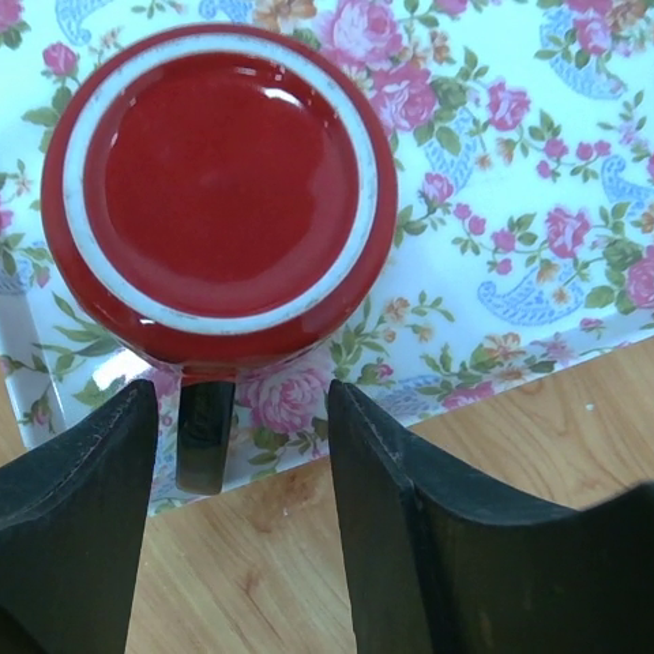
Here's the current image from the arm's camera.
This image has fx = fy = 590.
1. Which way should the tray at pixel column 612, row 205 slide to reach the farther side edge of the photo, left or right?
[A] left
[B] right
[A] left
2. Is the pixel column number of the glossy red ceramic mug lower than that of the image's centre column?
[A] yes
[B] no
[A] yes
